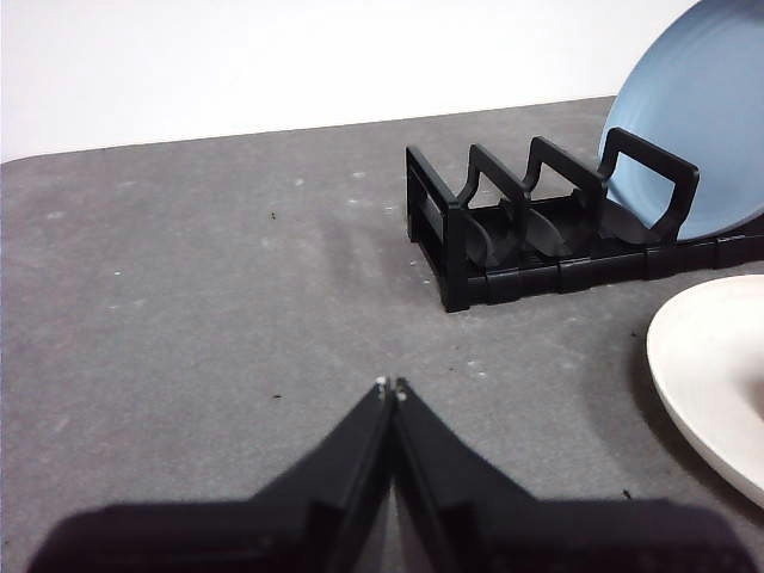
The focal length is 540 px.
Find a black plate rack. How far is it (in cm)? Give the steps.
Pixel: (513, 250)
Edge pixels: (408, 231), (691, 204)
Apparent size = sqrt((691 - 408)^2 + (231 - 204)^2) = 284 px
True size ≈ 20.4 cm
Distance = focal length * true size / apparent size = 540 * 20.4 / 284 = 38.8 cm
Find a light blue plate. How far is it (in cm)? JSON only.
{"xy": [690, 98], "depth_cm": 42.5}
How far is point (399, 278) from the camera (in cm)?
39.9
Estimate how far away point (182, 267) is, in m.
0.426
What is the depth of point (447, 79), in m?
0.749
